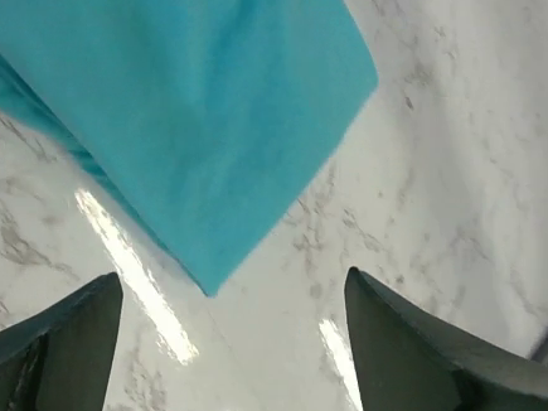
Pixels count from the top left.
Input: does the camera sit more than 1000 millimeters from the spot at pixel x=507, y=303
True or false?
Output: False
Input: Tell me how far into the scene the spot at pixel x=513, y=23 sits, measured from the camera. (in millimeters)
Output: Approximately 505 millimeters
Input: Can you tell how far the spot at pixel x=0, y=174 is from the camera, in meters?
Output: Approximately 0.234 meters
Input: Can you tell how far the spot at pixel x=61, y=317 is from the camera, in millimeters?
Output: Approximately 101 millimeters
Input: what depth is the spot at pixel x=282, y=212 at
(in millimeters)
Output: Approximately 304 millimeters
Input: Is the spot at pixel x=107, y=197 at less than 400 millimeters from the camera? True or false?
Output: True
